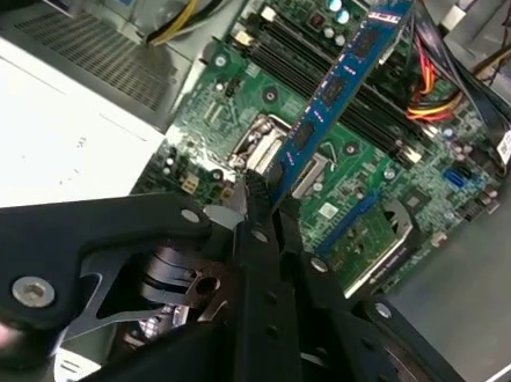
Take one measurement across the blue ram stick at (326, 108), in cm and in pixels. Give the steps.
Real span ≈ 7.2 cm
Edges: (271, 192), (398, 0)
Span in pixels = √((398 − 271)² + (192 − 0)²) = 230 px
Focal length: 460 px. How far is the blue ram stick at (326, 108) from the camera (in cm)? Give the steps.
Depth = focal length × real span ÷ span in pixels = 460 × 7.2 ÷ 230 = 14.4 cm
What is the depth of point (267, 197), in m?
0.156
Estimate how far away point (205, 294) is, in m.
0.112
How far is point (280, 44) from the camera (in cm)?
30.9
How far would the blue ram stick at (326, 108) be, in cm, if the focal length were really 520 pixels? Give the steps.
Depth = focal length × real span ÷ span in pixels = 520 × 7.2 ÷ 230 = 16.3 cm
